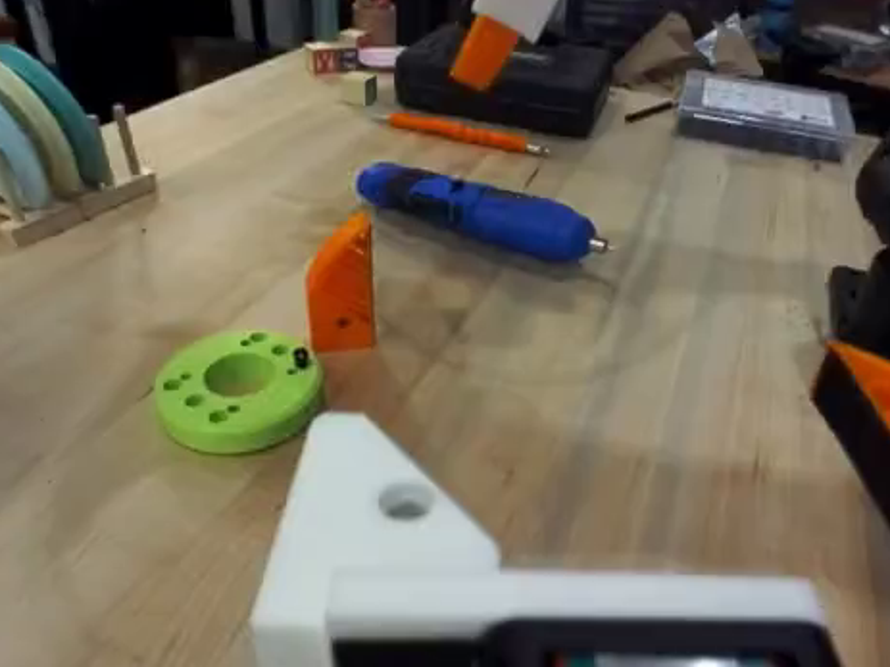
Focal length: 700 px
Question: is the green disc at 239,385 over 4 cm wide
(Y/N)
Answer: Y

Question: I'm curious how wide the blue screwdriver at 533,225 is. Answer in a sentence.
Answer: Measured across, the blue screwdriver at 533,225 comes to 4.3 cm.

Question: How far is the black case at 546,97 from where the picture was taken? Answer in a sentence.
Answer: The black case at 546,97 sits 76.5 cm from the camera.

Question: Estimate how far the holder at 29,225 lies from the green disc at 239,385 in the physical scene. Answer in a sentence.
Answer: The vector from the green disc at 239,385 to the holder at 29,225 has a length of 25.3 cm.

Question: The blue screwdriver at 533,225 — real length? Answer in a sentence.
Answer: The longest visible dimension of the blue screwdriver at 533,225 is 22.0 cm.

